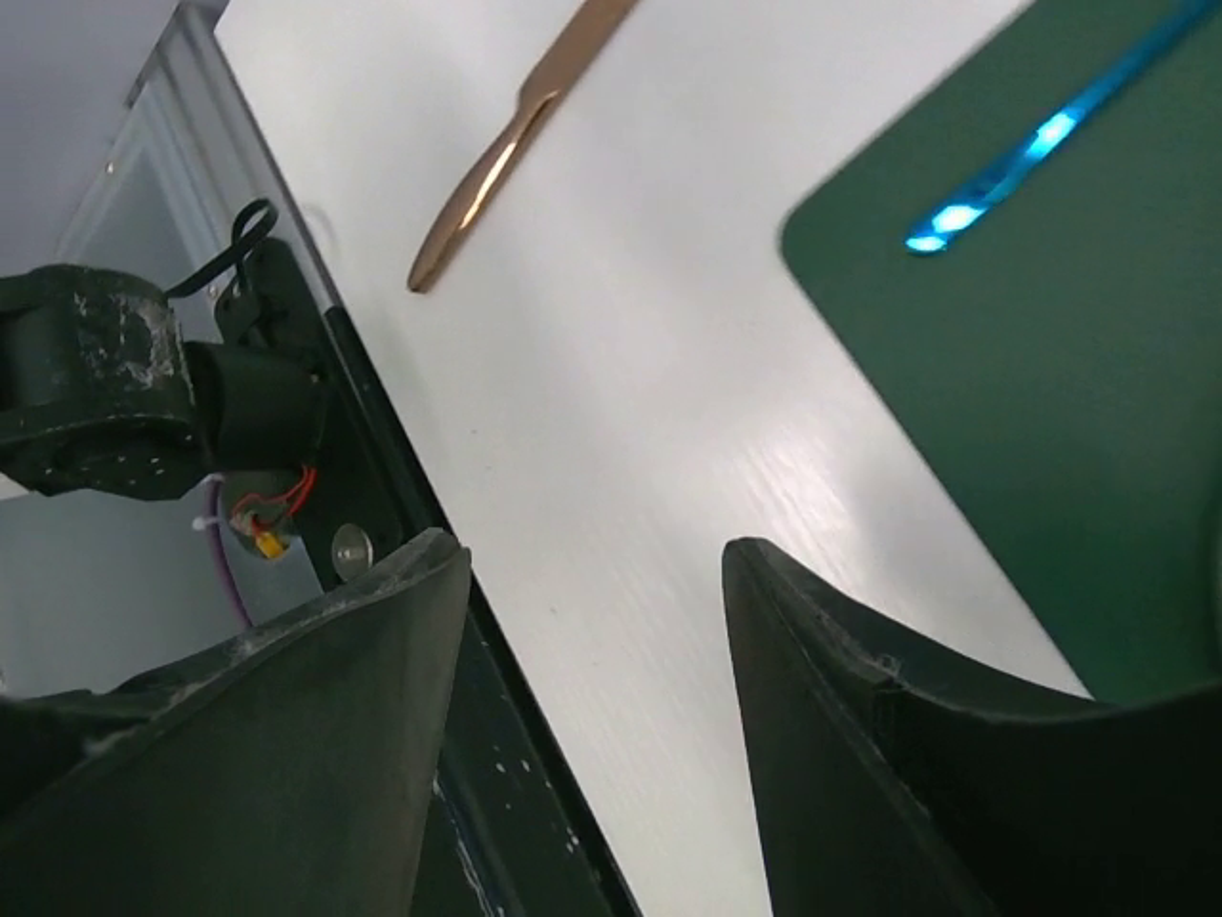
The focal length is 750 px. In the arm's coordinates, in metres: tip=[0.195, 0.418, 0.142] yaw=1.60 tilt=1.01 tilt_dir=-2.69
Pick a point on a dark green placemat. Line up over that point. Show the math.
Dark green placemat: at (1041, 354)
Spot straight below the gripper: (804, 512)
Error right in the image ≈ 0.072 m
Error up in the image ≈ 0.050 m
Image right, in the arm's axes = (cos(yaw), sin(yaw)) = (cos(1.60), sin(1.60)) = (-0.029, 1.000)
Image up, in the arm's axes = (-sin(yaw), cos(yaw)) = (-1.000, -0.029)
Move = error right × image right + error up × image up = 0.072 × (-0.029, 1.000) + 0.050 × (-1.000, -0.029) = (-0.052, 0.071) m
New position = tip + move = (0.195, 0.418) + (-0.052, 0.071) = (0.143, 0.489) m
Distance to move = √((-0.052)² + 0.071²) = 0.088 m
Lined up to begin with (within 0.02 m)? 0.088 ≥ 0.02, so no
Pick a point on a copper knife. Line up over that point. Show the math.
Copper knife: at (592, 27)
Spot straight below the gripper: (804, 512)
Error right in the image ≈ -0.088 m
Error up in the image ≈ 0.196 m
Image right, in the arm's axes = (cos(yaw), sin(yaw)) = (cos(1.60), sin(1.60)) = (-0.029, 1.000)
Image up, in the arm's axes = (-sin(yaw), cos(yaw)) = (-1.000, -0.029)
Move = error right × image right + error up × image up = -0.088 × (-0.029, 1.000) + 0.196 × (-1.000, -0.029) = (-0.193, -0.094) m
New position = tip + move = (0.195, 0.418) + (-0.193, -0.094) = (0.002, 0.324) m
Distance to move = √((-0.193)² + (-0.094)²) = 0.215 m
Lined up to begin with (within 0.02 m)? 0.215 ≥ 0.02, so no
